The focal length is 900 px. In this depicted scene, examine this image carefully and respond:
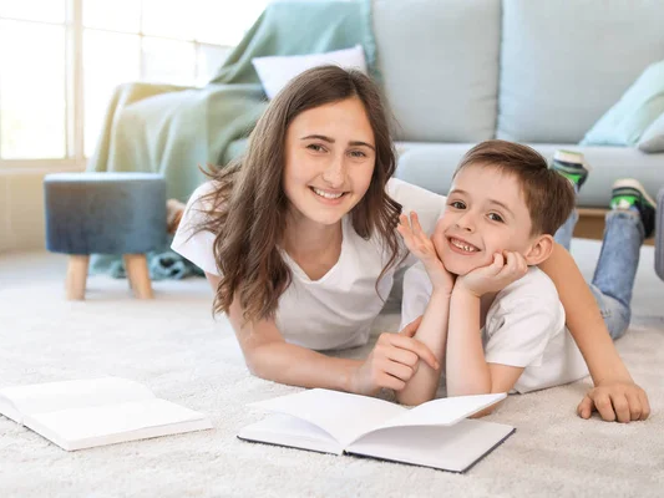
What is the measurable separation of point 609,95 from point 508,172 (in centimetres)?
188

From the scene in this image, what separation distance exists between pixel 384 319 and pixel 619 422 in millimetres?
932

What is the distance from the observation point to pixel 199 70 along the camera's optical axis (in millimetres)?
4303

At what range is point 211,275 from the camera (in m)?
1.72

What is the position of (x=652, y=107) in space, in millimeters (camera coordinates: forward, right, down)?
(2842, 1006, -444)

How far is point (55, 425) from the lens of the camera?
4.08 feet

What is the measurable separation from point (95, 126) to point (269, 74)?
103 cm

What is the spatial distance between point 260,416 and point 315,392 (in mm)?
108

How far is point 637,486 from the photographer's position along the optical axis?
110 cm

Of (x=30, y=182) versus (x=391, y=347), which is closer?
(x=391, y=347)

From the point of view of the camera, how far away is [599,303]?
1.87m

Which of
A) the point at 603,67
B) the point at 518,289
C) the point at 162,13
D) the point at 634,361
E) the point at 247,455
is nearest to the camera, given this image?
the point at 247,455

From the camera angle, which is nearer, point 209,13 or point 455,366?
point 455,366

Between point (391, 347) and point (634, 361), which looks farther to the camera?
point (634, 361)

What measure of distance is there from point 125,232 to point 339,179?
1.22 metres

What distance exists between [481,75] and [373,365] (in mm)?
2263

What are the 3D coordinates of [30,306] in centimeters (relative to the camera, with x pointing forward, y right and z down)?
(235, -78, 15)

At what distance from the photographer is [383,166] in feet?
5.27

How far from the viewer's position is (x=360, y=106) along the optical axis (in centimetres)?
154

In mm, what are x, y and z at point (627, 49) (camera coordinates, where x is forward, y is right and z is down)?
(3149, 1028, -696)

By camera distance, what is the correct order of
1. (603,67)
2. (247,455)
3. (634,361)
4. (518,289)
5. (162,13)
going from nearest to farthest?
(247,455)
(518,289)
(634,361)
(603,67)
(162,13)

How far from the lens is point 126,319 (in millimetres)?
2202

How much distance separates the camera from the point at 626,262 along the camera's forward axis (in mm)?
2085
